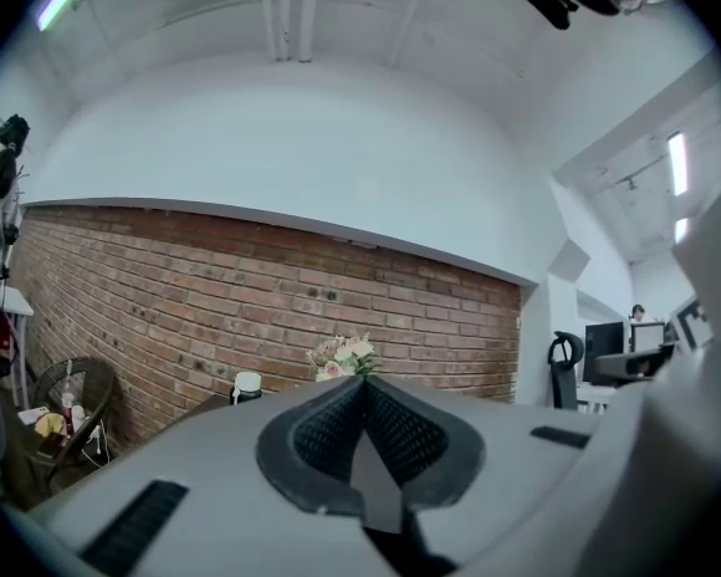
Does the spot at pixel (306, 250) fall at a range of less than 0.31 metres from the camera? No.
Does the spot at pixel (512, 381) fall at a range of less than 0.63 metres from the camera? No.
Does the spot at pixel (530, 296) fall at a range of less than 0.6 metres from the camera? No.
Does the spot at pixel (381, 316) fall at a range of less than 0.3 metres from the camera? No.
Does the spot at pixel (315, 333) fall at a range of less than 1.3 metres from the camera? Yes.
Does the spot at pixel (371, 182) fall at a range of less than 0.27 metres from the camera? No.
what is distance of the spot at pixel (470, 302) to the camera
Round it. 0.84 metres.
